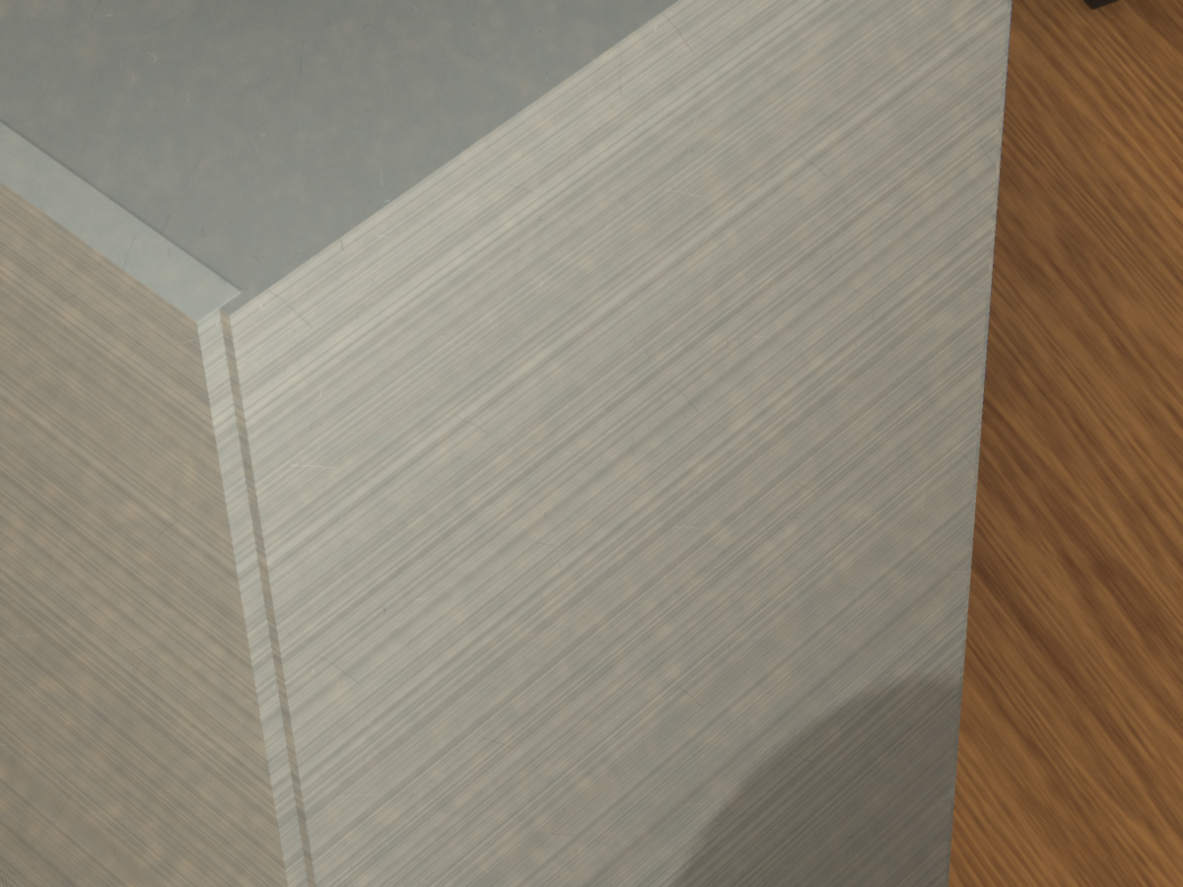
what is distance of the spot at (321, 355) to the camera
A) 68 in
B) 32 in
B

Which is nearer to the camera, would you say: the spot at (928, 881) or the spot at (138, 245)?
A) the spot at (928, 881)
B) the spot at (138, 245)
B

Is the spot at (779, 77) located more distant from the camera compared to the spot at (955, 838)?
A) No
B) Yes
A

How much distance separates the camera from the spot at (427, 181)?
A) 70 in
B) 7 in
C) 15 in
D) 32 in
D

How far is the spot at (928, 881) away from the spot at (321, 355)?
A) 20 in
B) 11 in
A

